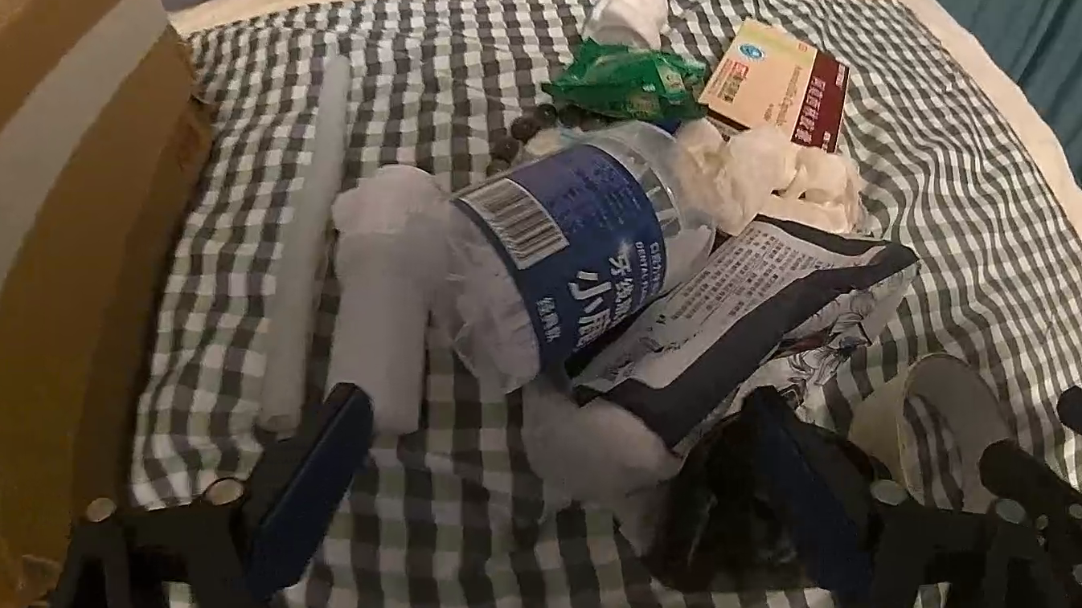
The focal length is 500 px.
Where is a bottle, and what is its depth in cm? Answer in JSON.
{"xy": [571, 242], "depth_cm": 12.7}
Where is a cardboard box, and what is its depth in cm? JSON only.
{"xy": [768, 79], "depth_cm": 23.6}
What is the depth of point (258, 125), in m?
0.246
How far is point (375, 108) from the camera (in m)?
0.253
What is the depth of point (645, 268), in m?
0.135
